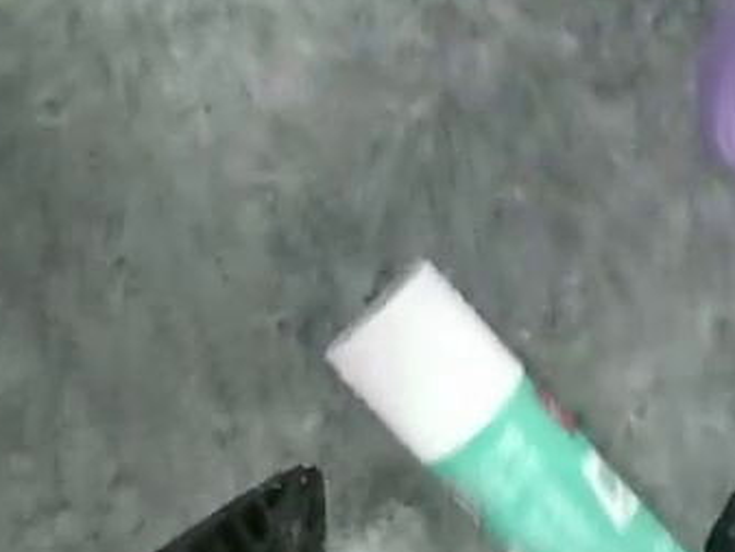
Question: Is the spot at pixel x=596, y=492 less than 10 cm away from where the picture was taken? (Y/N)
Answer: N

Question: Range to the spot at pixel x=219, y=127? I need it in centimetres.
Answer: Around 14.9 cm.

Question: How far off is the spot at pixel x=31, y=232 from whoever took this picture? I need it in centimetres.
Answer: The camera is 14.6 cm from the spot at pixel x=31, y=232.

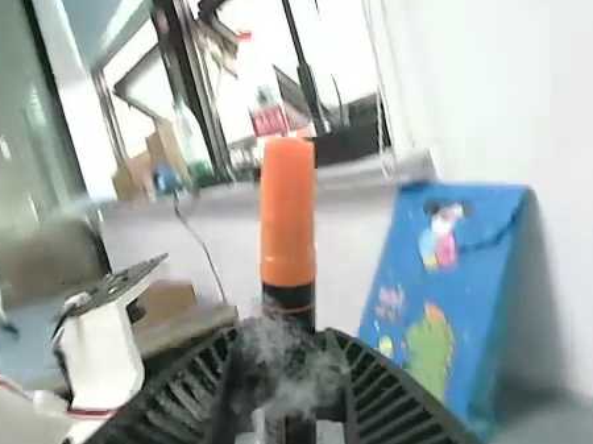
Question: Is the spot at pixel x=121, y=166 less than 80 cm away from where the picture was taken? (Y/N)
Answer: N

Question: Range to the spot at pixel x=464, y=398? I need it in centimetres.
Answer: Around 56.5 cm.

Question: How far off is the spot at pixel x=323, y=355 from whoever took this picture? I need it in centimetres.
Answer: The camera is 11.6 cm from the spot at pixel x=323, y=355.

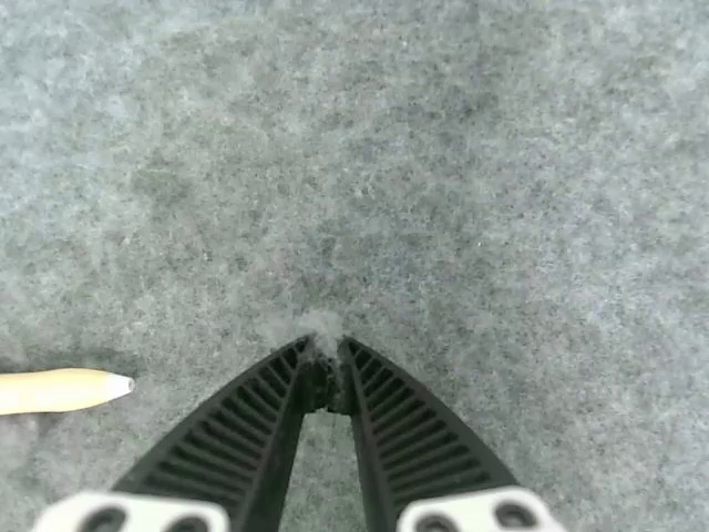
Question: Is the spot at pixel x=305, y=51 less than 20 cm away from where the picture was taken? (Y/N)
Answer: Y

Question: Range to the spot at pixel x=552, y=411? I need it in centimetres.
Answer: Around 13.5 cm.

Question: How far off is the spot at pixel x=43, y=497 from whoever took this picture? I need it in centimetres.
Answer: The camera is 13.4 cm from the spot at pixel x=43, y=497.

